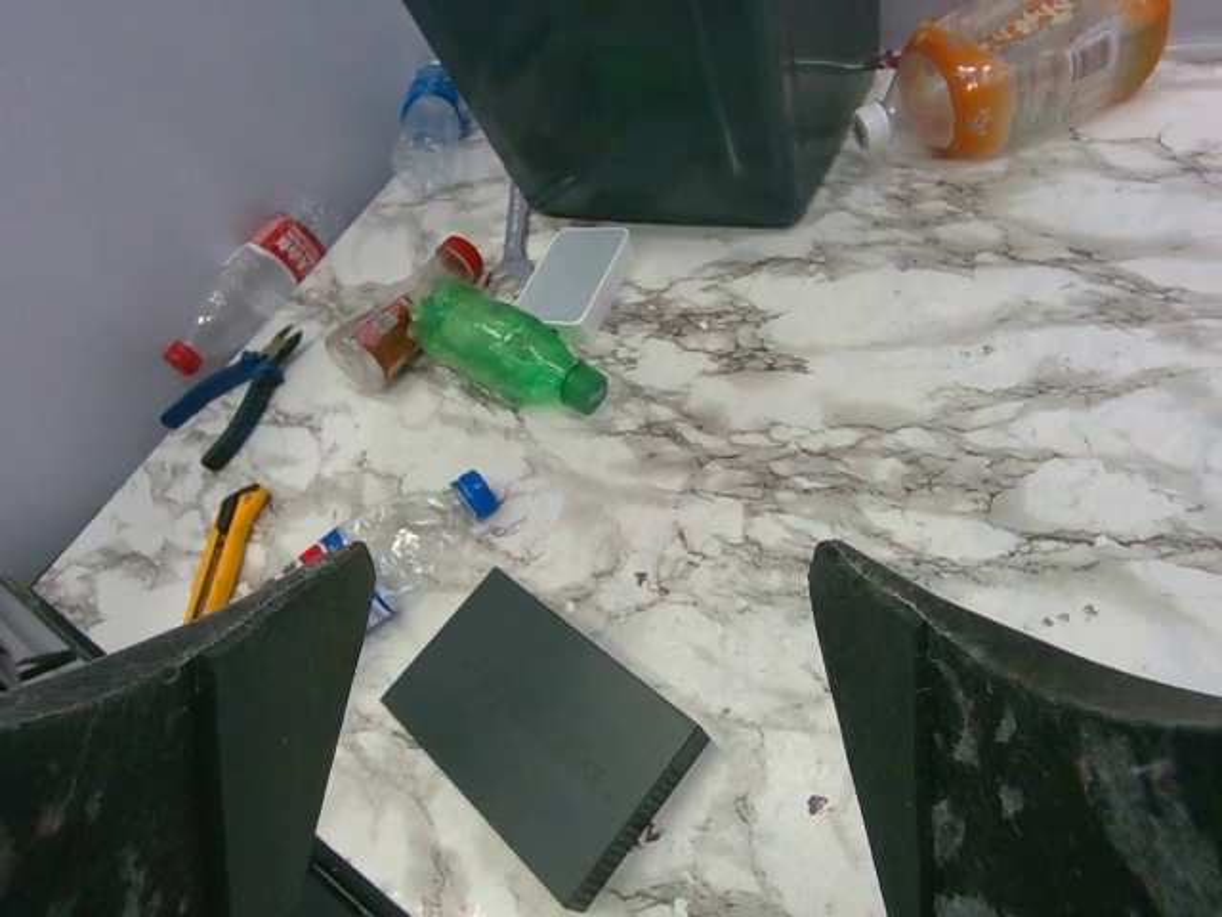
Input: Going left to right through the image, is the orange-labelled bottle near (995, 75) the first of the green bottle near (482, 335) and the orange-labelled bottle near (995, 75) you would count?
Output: no
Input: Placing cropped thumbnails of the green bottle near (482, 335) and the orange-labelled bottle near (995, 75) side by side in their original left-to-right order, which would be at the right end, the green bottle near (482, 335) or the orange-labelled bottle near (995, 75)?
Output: the orange-labelled bottle
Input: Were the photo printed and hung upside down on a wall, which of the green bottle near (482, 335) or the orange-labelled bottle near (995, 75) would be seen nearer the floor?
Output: the orange-labelled bottle
